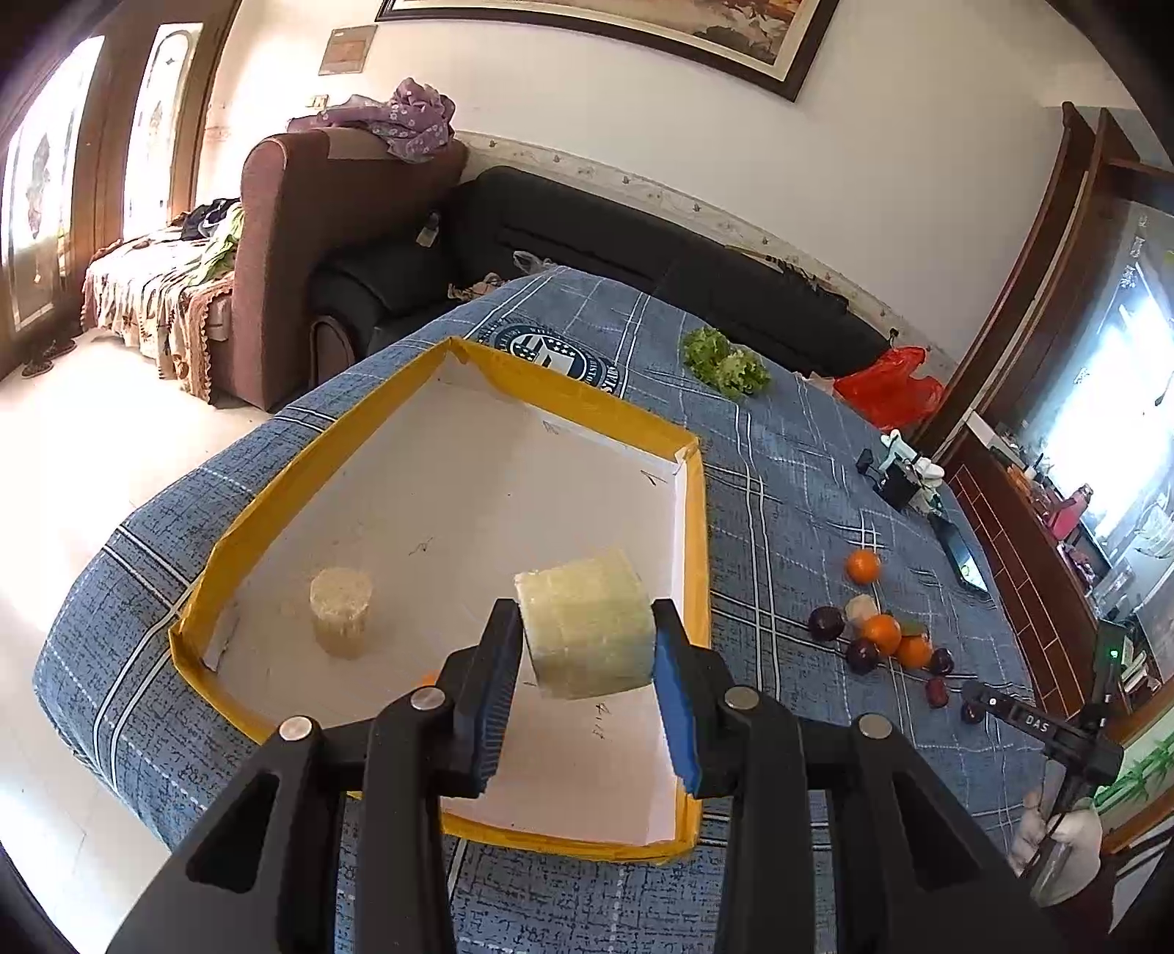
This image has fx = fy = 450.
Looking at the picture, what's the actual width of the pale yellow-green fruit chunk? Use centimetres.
about 3.1 cm

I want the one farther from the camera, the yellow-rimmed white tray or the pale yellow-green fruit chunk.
the yellow-rimmed white tray

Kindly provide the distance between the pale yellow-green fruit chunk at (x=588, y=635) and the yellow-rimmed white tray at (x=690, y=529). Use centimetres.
about 20.4 cm

